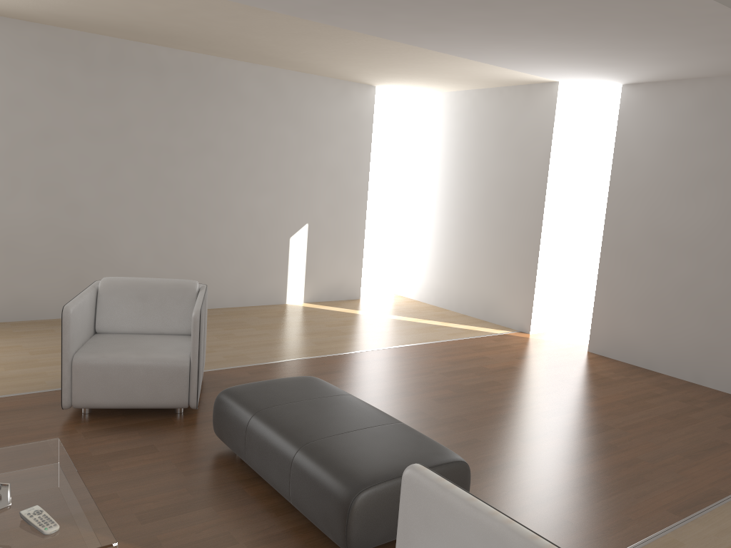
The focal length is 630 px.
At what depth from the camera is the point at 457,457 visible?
2.74m

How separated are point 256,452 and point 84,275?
12.3 feet

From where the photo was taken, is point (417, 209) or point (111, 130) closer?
point (111, 130)

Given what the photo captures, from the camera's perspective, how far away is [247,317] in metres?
6.47

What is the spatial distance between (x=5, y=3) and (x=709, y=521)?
5.68 metres

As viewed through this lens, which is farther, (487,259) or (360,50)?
(487,259)

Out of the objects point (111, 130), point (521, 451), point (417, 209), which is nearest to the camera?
point (521, 451)

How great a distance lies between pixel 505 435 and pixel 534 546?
243 cm

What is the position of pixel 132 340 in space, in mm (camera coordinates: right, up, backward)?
(-1467, -420, -3984)

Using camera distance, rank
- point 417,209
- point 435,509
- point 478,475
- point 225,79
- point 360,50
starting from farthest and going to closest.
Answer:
point 417,209 → point 225,79 → point 360,50 → point 478,475 → point 435,509

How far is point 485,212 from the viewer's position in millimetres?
7140

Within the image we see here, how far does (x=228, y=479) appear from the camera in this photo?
307cm

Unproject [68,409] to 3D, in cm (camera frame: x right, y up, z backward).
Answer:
(-178, -81, -378)

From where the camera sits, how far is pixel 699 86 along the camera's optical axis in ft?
17.1

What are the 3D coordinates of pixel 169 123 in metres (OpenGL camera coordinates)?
(-1.91, 1.47, -6.18)

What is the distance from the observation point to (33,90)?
17.9 feet

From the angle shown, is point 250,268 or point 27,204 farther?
point 250,268

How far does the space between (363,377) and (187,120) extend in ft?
10.6

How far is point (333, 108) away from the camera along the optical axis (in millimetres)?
7246

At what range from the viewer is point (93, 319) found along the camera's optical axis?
4.12 metres

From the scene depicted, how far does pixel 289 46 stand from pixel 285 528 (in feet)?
14.0

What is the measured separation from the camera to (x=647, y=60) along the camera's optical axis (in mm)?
4689

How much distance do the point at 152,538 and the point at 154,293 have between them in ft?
6.55
